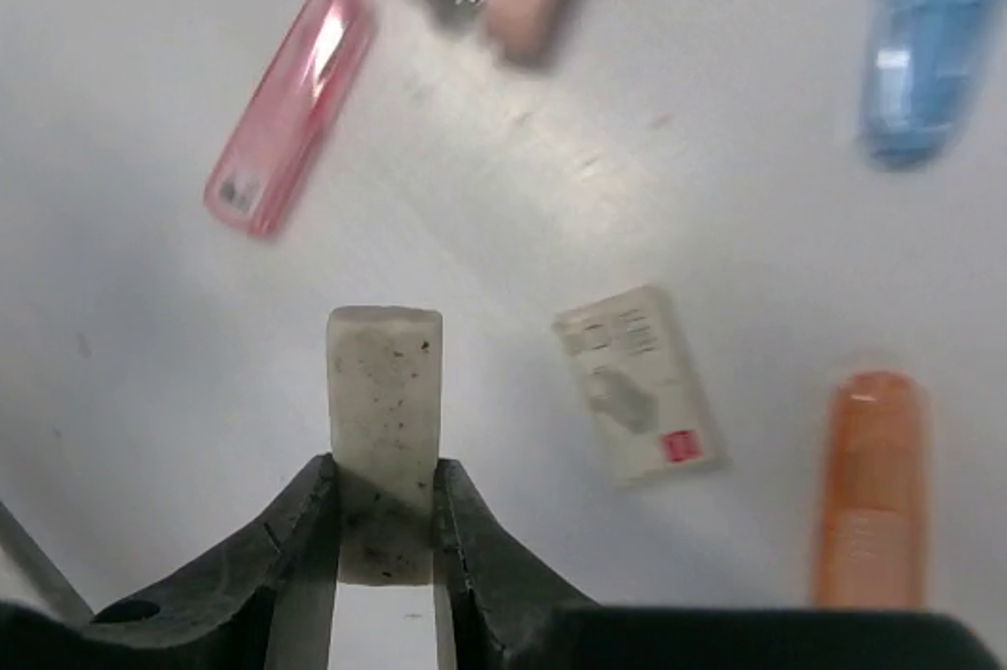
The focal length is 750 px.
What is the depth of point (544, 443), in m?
0.237
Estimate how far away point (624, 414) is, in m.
0.213
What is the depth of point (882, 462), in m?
0.198
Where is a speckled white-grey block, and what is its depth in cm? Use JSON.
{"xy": [384, 348], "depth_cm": 12.9}
